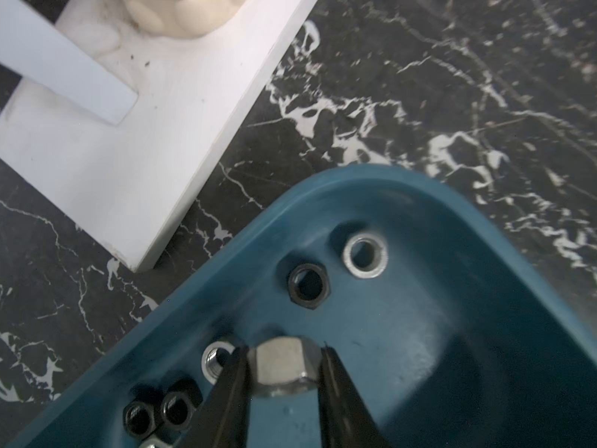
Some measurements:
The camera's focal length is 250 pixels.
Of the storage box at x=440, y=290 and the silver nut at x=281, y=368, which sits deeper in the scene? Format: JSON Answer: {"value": "storage box"}
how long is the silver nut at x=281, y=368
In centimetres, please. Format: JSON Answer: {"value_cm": 2.3}
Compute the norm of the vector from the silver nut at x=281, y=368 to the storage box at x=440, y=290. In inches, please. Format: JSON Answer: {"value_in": 4.3}
